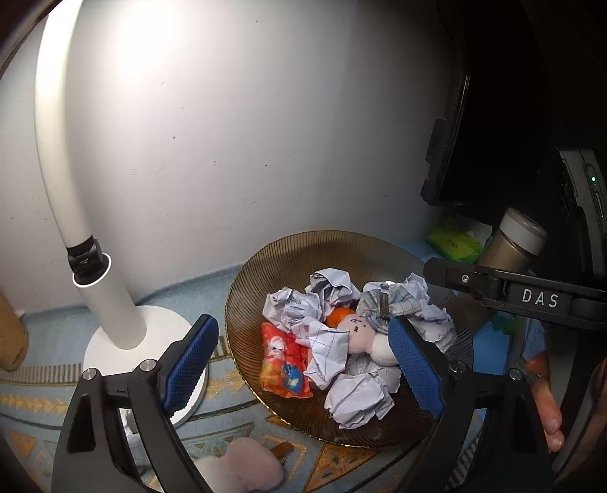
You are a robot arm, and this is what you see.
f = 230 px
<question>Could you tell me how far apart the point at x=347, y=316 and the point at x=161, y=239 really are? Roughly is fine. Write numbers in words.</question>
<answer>twenty-two centimetres</answer>
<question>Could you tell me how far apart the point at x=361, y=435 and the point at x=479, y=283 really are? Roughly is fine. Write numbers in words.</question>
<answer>fifteen centimetres</answer>
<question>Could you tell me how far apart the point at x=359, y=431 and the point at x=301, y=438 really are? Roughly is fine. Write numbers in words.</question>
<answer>six centimetres</answer>
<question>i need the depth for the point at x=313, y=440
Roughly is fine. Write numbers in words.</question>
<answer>seventeen centimetres</answer>
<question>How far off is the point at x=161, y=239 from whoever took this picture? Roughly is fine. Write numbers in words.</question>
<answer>twenty-three centimetres</answer>
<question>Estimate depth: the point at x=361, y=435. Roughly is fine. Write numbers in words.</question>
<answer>fourteen centimetres</answer>
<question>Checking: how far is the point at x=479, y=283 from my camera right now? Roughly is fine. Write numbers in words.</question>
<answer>ten centimetres</answer>
